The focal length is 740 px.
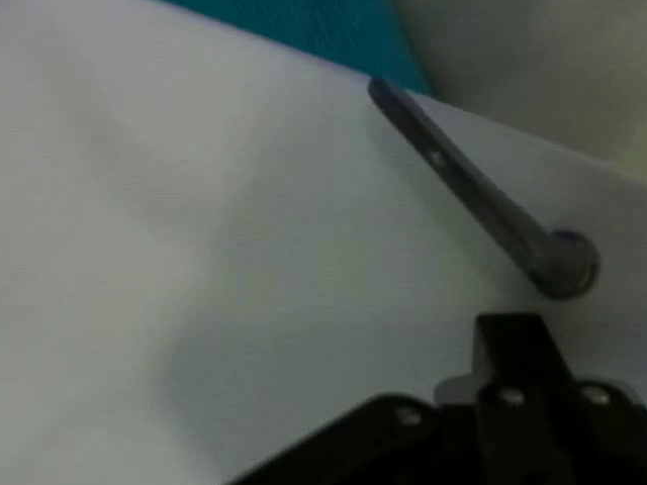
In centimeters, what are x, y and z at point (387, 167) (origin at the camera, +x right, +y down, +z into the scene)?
(1.6, -1.8, 18.0)

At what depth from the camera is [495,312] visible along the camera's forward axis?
0.168 metres

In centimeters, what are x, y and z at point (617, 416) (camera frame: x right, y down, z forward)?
(4.8, 2.8, 11.7)

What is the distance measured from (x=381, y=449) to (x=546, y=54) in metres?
0.408

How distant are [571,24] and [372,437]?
0.404 m

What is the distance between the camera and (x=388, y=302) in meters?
0.181

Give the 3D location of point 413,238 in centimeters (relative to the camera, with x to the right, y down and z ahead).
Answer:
(2.2, -0.1, 17.8)

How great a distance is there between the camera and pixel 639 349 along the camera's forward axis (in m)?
0.160

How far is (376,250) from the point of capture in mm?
182

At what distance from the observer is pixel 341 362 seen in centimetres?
18.8

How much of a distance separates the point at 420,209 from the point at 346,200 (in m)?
0.019

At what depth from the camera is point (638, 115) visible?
0.433 metres

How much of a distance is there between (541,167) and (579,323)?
3.7 cm

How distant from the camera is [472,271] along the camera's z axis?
0.172 metres

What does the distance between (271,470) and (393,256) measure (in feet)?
0.278

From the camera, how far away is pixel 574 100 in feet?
1.499

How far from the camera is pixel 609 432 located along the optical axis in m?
0.112
